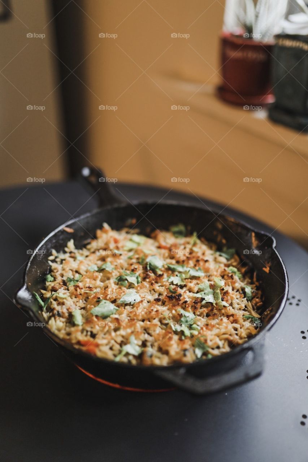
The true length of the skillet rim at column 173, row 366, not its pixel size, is 9.6in.
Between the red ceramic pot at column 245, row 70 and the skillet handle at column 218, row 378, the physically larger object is the red ceramic pot.
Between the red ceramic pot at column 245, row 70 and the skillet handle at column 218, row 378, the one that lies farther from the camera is the red ceramic pot.
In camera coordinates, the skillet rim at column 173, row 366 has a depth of 22.5in.
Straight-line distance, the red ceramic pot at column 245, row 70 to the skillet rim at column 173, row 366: 26.8in.
